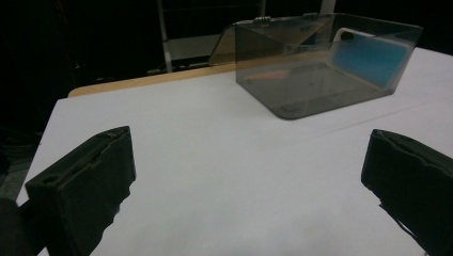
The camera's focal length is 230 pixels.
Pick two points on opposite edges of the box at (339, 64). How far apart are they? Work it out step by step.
Real span ≈ 25.7 cm
Edge pixels: (236, 68), (407, 63)
Apparent span = √((407 - 236)² + (68 - 63)²) = 171 px
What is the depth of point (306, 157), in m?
0.252
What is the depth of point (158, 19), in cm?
155.4
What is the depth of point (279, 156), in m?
0.253
